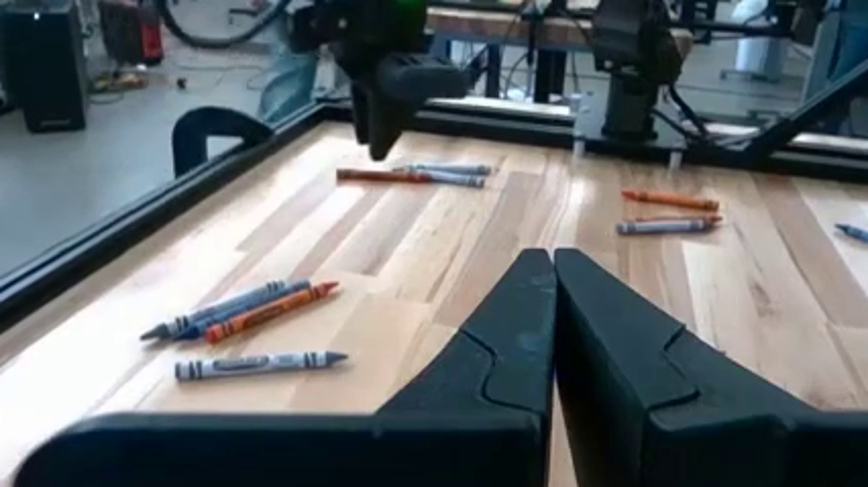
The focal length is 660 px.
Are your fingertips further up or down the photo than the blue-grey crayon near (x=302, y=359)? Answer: In the photo, the fingertips appear further up.
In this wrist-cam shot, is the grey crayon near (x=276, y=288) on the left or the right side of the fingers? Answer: Left, as far as I can tell.
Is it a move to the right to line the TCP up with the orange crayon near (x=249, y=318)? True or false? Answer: false
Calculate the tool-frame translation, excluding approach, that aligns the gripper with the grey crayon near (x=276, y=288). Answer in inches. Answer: Shift 6.2 inches to the left and 6.7 inches down.
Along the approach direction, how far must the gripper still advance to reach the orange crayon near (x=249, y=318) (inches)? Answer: Estimated 10.0 inches.
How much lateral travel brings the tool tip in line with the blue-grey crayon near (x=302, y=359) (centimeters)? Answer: Close to 12.1 centimeters to the left.
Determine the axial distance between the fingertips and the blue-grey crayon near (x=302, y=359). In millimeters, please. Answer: About 218 millimeters along the axis.
